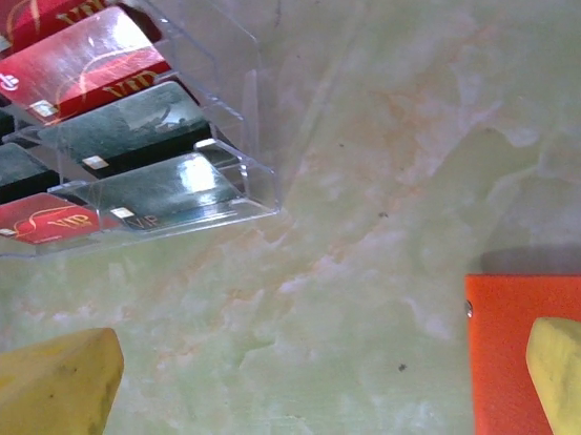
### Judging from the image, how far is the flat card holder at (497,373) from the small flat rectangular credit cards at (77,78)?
Approximately 0.218 m.

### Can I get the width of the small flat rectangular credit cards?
Approximately 0.038 m.

